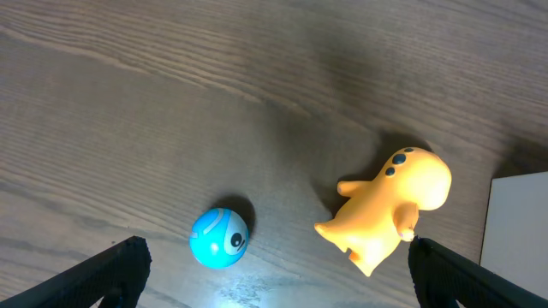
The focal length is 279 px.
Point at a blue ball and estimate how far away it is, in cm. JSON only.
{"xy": [219, 237], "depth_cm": 26.1}
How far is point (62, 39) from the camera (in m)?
0.375
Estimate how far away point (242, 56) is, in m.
0.360
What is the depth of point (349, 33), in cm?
36.1
